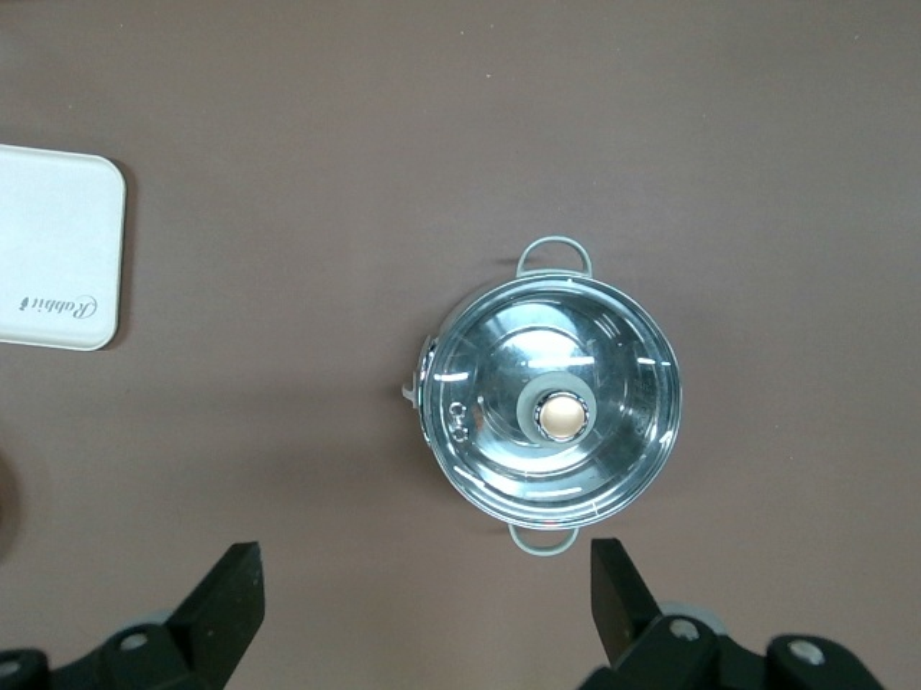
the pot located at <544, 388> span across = 24.0 cm
